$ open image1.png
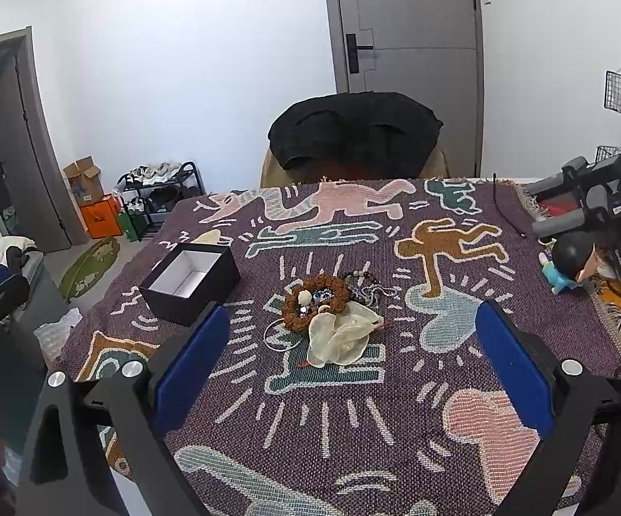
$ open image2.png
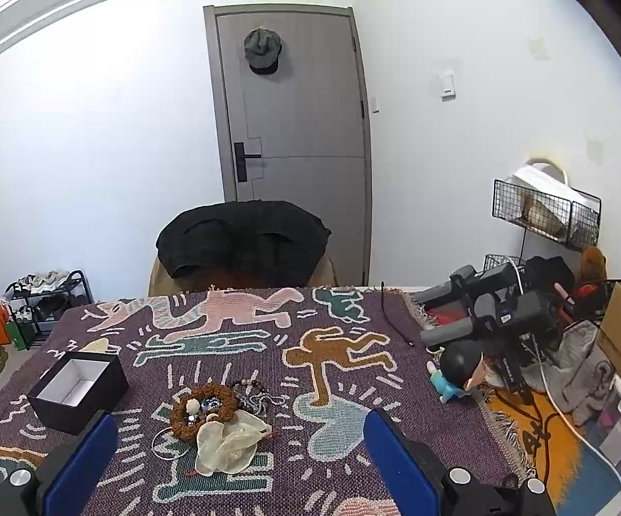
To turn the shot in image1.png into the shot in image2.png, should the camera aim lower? no
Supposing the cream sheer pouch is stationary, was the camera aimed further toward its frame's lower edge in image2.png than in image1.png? no
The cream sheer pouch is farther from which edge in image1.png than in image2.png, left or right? left
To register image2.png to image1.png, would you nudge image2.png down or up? up
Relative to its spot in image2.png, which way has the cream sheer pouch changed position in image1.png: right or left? right
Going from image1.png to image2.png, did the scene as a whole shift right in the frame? no
